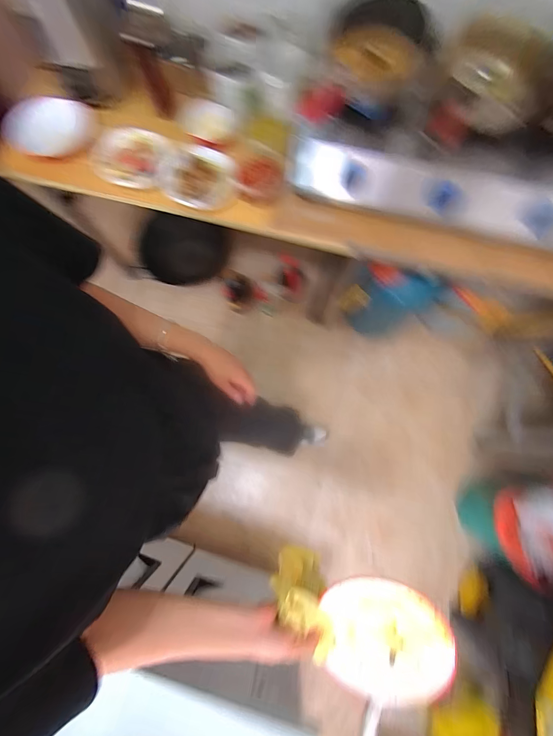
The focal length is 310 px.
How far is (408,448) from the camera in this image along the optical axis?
132.1 cm

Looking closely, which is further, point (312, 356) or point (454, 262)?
point (312, 356)

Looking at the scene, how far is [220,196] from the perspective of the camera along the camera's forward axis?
774 millimetres

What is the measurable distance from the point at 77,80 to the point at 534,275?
1.231 metres

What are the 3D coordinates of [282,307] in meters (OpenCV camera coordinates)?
(0.032, -0.283, 1.462)

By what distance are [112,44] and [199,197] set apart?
1.389 feet

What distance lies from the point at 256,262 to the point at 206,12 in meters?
0.839

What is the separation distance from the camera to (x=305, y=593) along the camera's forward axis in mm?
442

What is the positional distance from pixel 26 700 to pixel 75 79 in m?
1.169

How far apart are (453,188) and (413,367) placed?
856 mm

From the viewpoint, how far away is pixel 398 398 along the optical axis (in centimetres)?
138.3

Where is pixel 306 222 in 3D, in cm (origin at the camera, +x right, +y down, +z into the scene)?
(7.6, -36.6, 78.0)

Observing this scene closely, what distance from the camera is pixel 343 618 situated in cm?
43.4

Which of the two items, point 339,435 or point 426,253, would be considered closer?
point 426,253

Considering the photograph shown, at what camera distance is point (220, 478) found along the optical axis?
4.556 ft

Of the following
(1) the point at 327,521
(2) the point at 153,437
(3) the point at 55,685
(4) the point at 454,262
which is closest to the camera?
(3) the point at 55,685

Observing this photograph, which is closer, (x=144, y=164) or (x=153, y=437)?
(x=153, y=437)

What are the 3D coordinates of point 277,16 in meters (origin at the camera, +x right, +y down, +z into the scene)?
(0.003, -0.874, 0.778)

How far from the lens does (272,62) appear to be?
779mm

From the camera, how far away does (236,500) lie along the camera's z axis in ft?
4.422

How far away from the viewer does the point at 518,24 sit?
0.641m

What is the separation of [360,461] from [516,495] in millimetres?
548

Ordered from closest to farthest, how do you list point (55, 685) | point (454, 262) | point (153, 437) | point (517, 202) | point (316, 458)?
1. point (55, 685)
2. point (153, 437)
3. point (517, 202)
4. point (454, 262)
5. point (316, 458)
